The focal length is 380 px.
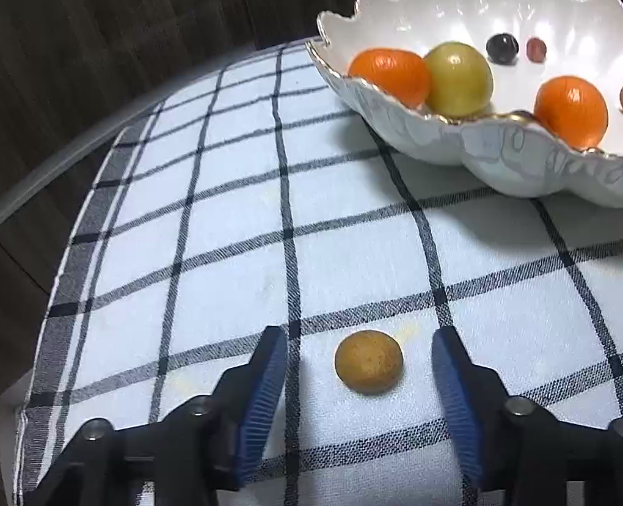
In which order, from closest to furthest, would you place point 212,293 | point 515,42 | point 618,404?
point 618,404 → point 212,293 → point 515,42

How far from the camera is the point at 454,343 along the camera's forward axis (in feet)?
0.339

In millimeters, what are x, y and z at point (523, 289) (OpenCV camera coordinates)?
(87, 16, 137)

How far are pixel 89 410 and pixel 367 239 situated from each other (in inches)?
6.19

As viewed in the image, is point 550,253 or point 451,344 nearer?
point 451,344

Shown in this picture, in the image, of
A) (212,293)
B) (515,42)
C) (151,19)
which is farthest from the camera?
(151,19)

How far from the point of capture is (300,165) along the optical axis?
221 mm

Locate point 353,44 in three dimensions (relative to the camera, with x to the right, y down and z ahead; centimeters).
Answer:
(2.6, -14.3, 22.8)

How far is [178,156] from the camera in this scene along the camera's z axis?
26.2 cm

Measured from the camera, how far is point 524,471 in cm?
5.3

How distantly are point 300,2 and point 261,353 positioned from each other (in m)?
0.673

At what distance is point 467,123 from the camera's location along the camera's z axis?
0.114 m

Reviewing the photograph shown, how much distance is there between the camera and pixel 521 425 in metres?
0.065

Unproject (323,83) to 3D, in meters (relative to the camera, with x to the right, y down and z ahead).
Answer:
(0.007, -0.141, 0.290)

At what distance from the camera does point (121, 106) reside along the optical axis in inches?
21.01

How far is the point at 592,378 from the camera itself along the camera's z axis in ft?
0.339

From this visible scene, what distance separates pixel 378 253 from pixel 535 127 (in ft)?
0.292

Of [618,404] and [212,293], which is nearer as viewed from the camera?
[618,404]

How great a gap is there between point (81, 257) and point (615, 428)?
0.870ft

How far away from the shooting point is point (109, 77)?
1.614 ft

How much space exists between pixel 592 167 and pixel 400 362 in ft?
0.319

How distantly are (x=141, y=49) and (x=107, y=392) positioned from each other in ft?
1.797

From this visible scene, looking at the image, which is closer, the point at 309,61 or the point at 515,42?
the point at 515,42
